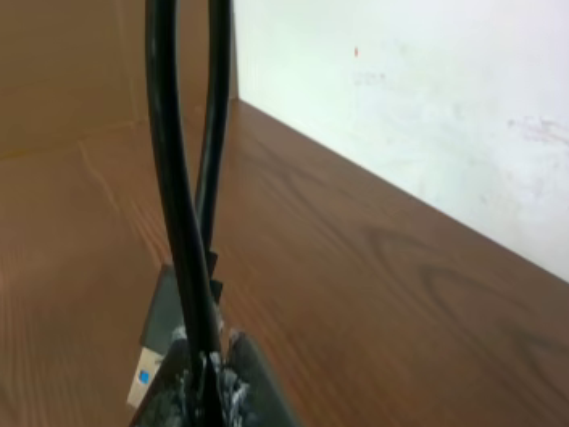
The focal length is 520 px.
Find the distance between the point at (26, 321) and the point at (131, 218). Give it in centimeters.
21.0cm
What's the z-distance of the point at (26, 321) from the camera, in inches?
20.5in
